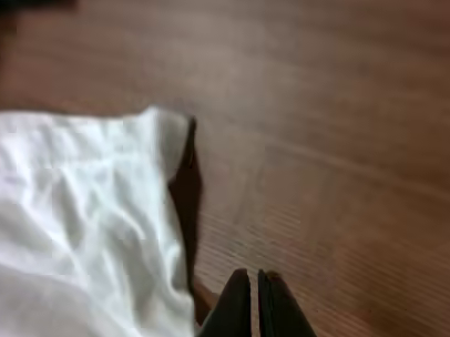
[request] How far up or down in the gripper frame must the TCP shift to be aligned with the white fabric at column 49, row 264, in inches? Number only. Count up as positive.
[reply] -1.9
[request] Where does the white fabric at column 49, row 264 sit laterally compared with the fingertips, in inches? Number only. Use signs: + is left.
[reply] 4.0
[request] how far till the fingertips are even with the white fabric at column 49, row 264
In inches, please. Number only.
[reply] 2.4
